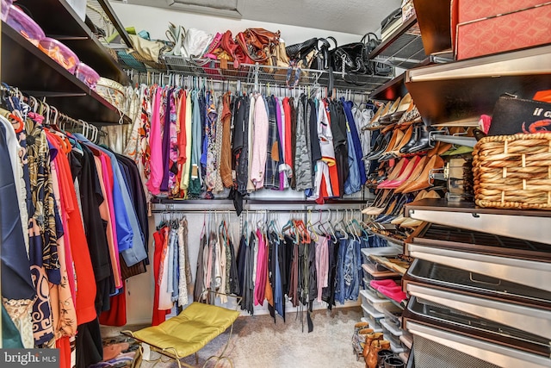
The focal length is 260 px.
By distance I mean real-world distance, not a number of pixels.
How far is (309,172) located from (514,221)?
1.71 meters

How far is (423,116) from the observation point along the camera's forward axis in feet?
3.19

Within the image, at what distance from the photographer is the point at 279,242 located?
2314 mm

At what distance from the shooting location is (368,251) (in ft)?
6.69

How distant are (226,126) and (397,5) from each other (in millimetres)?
1910

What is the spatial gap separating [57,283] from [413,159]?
6.19 ft

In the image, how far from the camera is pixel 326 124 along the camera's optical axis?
2.29 meters

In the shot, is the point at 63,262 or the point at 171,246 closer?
the point at 63,262

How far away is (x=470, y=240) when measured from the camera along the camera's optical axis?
71 cm

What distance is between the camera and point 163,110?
2113 millimetres

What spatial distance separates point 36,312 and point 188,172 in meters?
1.37

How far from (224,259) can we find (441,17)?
2.09 meters

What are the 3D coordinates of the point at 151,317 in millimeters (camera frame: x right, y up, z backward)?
(-1192, -1279, -2447)

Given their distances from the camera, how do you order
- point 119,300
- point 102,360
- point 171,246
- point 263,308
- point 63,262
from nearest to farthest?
point 63,262, point 102,360, point 119,300, point 171,246, point 263,308

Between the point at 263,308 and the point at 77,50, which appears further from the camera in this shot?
the point at 263,308

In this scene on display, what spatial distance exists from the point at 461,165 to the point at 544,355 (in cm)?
48

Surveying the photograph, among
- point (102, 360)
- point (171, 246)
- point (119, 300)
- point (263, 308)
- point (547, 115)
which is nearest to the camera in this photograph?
point (547, 115)

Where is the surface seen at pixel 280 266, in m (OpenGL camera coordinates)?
(0.04, -0.74, -2.28)

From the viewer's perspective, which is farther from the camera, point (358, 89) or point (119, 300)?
point (358, 89)

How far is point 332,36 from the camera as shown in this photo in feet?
9.06

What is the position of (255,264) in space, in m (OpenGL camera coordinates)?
(-0.18, -0.70, -2.23)

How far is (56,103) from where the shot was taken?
148cm

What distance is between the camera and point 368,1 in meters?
2.26
